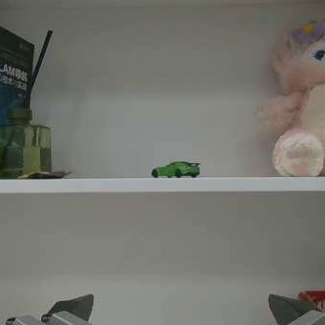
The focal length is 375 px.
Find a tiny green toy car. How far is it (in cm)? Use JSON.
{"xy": [175, 169], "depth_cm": 55.7}
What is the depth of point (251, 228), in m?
0.747
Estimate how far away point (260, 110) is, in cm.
62.3
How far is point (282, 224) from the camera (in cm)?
74.4
